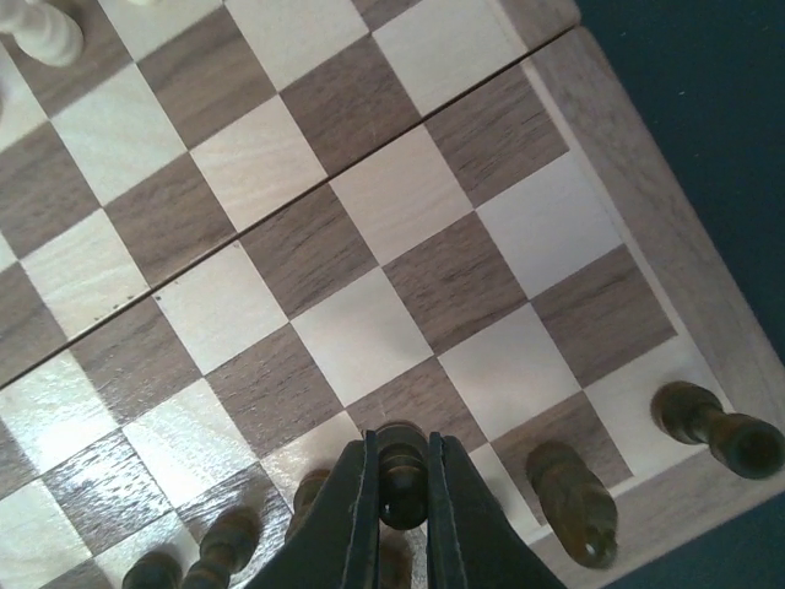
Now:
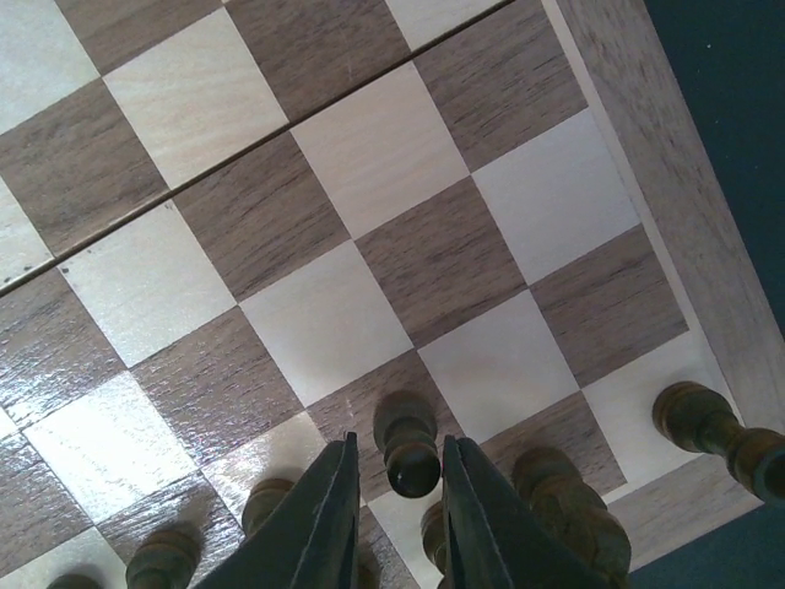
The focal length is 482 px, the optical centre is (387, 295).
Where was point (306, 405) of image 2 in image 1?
[345, 405]
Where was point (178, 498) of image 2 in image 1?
[241, 487]
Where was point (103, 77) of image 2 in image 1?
[190, 151]
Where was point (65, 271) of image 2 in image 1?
[158, 299]
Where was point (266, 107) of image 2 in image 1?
[310, 166]
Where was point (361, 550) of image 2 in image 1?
[392, 537]
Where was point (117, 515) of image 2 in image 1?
[192, 501]
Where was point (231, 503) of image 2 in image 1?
[284, 492]
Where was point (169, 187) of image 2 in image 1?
[237, 230]
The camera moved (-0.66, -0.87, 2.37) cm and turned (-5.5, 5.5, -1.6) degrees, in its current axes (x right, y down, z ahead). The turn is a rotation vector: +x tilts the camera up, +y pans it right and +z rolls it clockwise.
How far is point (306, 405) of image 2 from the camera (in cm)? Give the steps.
Same point in image 1: (345, 405)
Lens distortion: small
Corrected for the turn = (345, 405) rotated by (5.5, -5.5, 1.6) degrees = (297, 356)
Disparity in y = 356 − 405 = -49 px
Pixels from centre = 356 − 295 = 61 px
Depth = (focal length × move down − pixels from centre × move ahead) / disparity = (482 × (-0.87) − 61 × 2.37) / (-49) = (-419.34 − 144.57) / (-49) = -563.91 / (-49) = 11.5 cm
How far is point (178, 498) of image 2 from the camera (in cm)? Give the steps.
Same point in image 1: (241, 487)
Lens distortion: small
Corrected for the turn = (241, 487) rotated by (5.5, -5.5, 1.6) degrees = (190, 436)
Disparity in y = 436 − 498 = -62 px
Pixels from centre = 436 − 295 = 141 px
Depth = (focal length × move down − pixels from centre × move ahead) / disparity = (482 × (-0.87) − 141 × 2.37) / (-62) = (-419.34 − 334.17) / (-62) = -753.51 / (-62) = 12.2 cm
